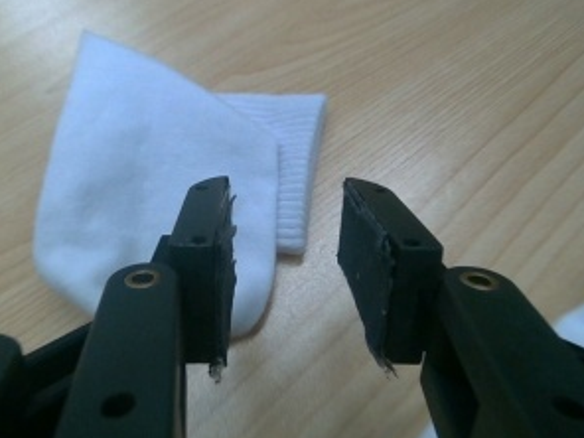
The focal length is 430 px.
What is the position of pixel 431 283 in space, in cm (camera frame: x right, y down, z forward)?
(2.6, 1.2, 8.2)

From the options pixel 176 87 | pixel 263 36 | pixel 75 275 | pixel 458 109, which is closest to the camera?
pixel 75 275

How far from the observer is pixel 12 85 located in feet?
0.640

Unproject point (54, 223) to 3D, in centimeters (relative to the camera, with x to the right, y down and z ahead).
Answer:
(-7.7, 0.2, 13.2)

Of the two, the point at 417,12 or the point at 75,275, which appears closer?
the point at 75,275

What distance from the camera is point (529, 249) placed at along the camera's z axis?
0.158 metres

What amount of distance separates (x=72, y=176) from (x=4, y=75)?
0.105 m

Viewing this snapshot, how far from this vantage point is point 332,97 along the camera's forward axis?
0.630 ft

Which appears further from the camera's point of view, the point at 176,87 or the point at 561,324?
the point at 176,87

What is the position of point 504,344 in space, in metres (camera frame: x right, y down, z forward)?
(0.030, 0.018, 0.063)

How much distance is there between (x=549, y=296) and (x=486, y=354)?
0.107 meters

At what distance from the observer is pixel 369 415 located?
0.131 meters

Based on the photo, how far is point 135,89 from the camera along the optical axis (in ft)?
0.531

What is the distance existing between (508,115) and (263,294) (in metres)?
0.130

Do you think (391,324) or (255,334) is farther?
(255,334)

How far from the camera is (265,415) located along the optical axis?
13.0 cm

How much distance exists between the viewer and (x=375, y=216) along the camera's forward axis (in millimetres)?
92

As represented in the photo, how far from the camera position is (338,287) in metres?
0.150

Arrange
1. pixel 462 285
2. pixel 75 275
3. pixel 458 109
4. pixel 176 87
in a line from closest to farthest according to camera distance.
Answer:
pixel 462 285 < pixel 75 275 < pixel 176 87 < pixel 458 109

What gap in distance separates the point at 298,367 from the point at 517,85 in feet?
0.509

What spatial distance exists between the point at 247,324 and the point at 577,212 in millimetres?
128

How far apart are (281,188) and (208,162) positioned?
29 mm

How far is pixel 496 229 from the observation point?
0.530 feet
